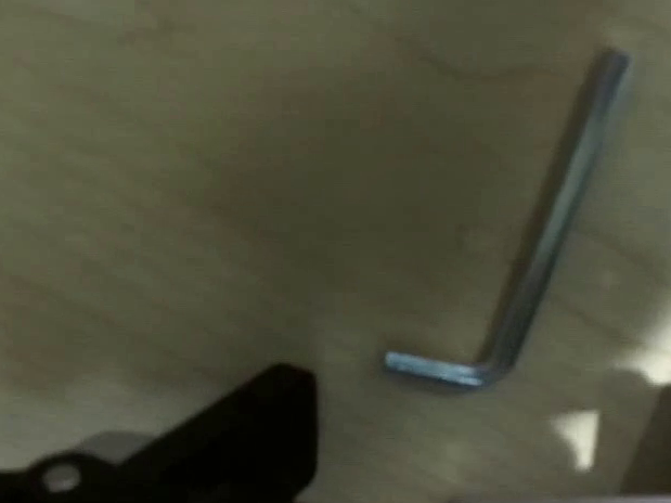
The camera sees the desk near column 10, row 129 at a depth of 11.6 centimeters.
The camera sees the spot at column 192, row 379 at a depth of 13.3 centimeters.
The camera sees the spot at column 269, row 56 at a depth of 11.5 centimeters.
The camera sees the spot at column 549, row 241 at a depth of 12.7 centimeters.
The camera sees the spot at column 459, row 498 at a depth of 14.7 centimeters.
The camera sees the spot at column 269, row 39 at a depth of 11.4 centimeters.
